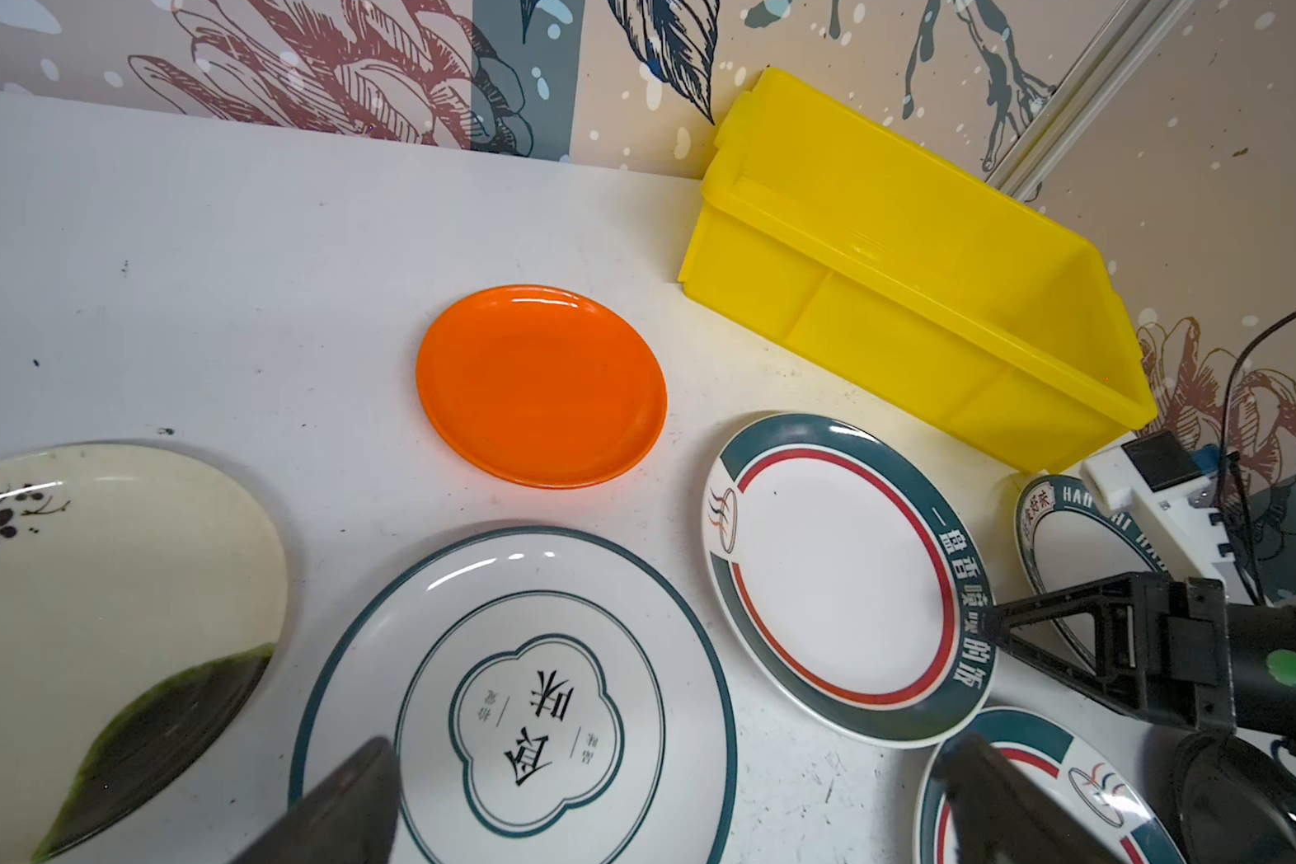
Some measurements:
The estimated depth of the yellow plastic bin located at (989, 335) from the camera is 39.6 cm.
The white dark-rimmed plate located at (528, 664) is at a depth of 26.5 cm.
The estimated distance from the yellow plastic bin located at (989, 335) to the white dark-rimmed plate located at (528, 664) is 36.6 cm.
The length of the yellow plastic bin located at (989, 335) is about 36.4 cm.
